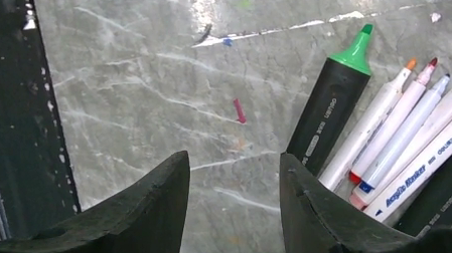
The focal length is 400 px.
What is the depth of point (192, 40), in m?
0.256
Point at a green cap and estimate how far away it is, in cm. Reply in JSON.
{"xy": [353, 57], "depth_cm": 22.7}
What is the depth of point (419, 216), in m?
0.236
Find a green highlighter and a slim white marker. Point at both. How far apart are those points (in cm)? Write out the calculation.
Green highlighter: at (344, 75), depth ≈ 22.7 cm
Slim white marker: at (390, 94), depth ≈ 23.3 cm
Gap in the image plane ≈ 3.0 cm
Depth gap = 23.3 − 22.7 = 0.6 cm
Distance = √(gap in the image plane² + depth gap²) = √(3.0² + 0.6²) = 3.1 cm
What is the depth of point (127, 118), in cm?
27.2
